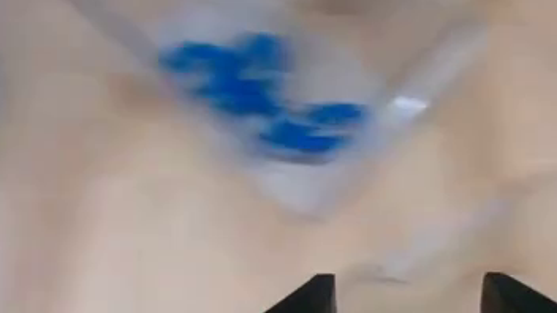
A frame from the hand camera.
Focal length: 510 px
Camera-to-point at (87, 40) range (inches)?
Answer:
~16.7 inches.
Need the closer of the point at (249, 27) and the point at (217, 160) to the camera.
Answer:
The point at (217, 160).
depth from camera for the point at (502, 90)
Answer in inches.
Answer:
~15.2 inches.
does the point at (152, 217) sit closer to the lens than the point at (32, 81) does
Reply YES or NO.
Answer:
YES.
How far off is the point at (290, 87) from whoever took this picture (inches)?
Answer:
~15.4 inches.
